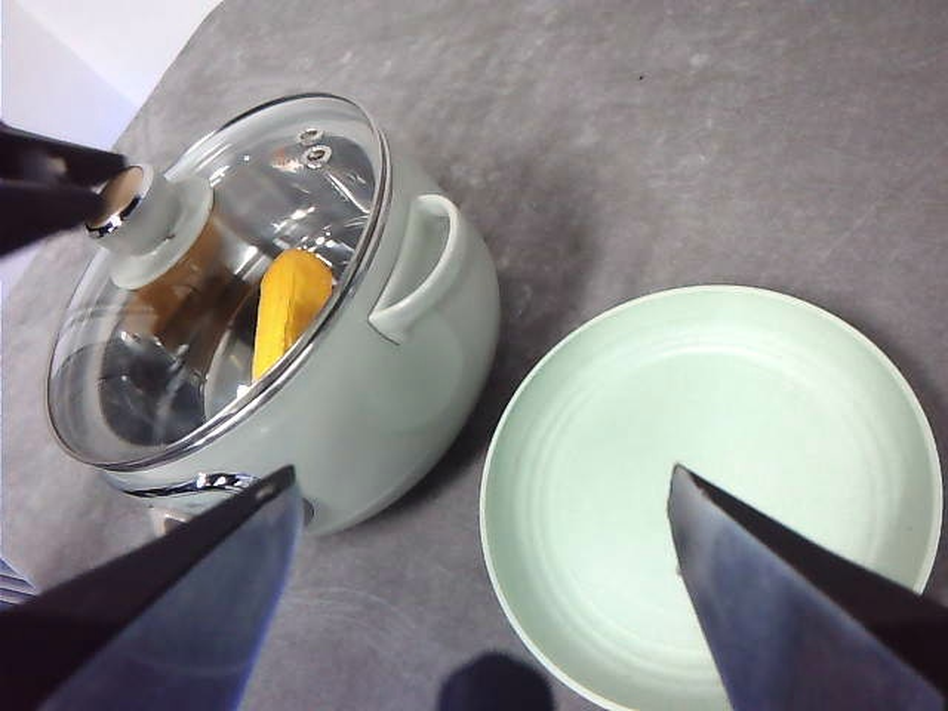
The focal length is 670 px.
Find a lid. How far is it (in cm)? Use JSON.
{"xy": [224, 265], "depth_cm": 44.6}
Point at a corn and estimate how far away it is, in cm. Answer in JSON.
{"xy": [289, 308], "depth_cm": 40.4}
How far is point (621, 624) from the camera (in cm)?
30.5
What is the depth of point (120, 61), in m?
1.06
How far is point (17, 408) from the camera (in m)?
0.72
